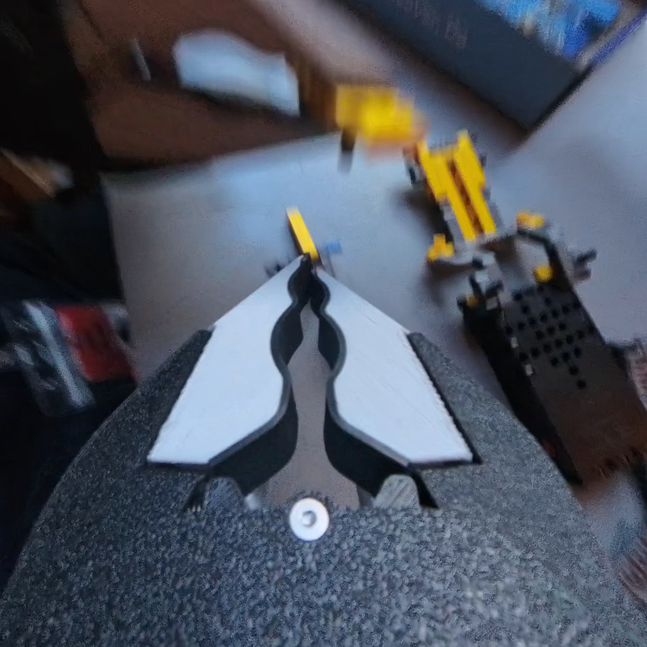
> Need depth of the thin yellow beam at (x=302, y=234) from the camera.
20.8 cm
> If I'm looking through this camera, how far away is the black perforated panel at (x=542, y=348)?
19.6 cm
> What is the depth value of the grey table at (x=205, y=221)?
21.3 cm
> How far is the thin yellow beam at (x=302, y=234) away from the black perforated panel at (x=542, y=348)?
15.3 cm
